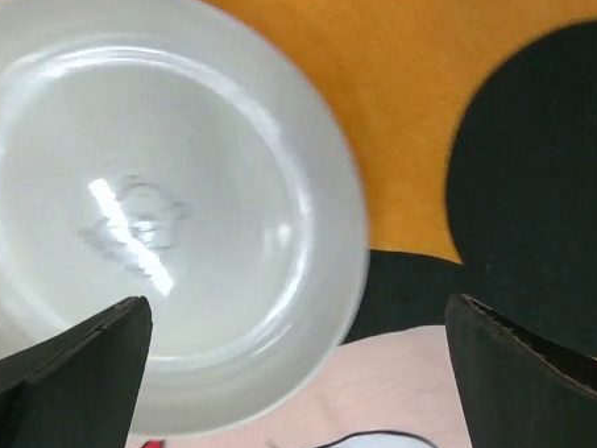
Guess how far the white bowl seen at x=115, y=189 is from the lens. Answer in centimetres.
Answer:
22.4 centimetres
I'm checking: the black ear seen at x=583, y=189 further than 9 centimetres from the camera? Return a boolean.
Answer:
true
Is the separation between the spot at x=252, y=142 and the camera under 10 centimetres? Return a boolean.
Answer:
false
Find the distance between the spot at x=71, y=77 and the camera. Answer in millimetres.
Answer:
206 millimetres
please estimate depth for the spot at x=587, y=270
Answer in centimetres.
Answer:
22.7 centimetres
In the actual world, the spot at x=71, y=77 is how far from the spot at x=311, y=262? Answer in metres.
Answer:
0.124 metres
